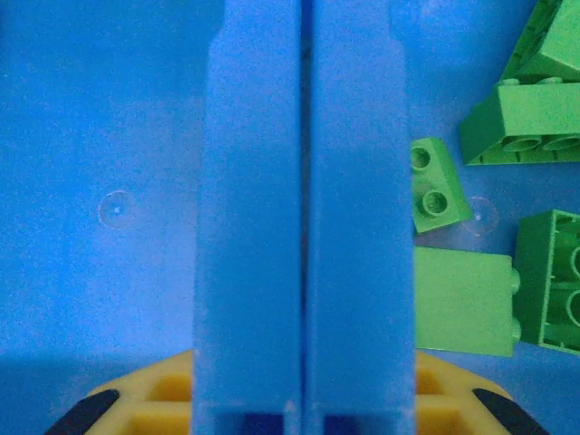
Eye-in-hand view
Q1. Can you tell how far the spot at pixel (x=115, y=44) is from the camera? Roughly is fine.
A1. The spot at pixel (x=115, y=44) sits about 6 inches away.

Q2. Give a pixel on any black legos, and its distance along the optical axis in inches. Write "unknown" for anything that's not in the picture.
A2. unknown

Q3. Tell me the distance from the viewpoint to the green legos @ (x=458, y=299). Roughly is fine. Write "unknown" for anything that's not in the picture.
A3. 4 inches from the camera.

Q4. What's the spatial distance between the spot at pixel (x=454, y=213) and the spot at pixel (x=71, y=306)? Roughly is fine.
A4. Around 6 inches, point to point.

